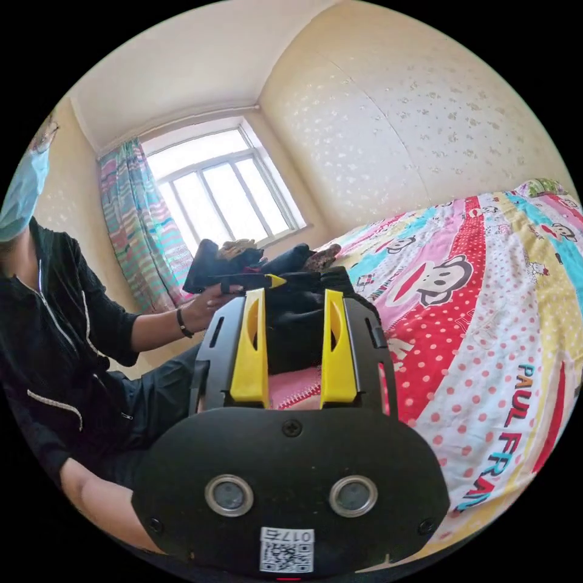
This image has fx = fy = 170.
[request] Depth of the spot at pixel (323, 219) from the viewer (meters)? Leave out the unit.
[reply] 2.37
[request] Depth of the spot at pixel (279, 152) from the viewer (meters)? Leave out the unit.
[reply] 2.01
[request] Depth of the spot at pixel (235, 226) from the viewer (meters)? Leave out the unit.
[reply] 2.09
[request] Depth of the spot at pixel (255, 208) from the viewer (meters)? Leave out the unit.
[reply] 2.18
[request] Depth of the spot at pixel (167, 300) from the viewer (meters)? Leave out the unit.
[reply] 1.34
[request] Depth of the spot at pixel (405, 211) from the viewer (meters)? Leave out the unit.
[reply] 1.36
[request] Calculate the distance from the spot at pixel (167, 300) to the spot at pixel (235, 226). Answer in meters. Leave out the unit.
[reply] 1.29
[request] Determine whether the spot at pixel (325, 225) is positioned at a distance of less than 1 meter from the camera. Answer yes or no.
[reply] no
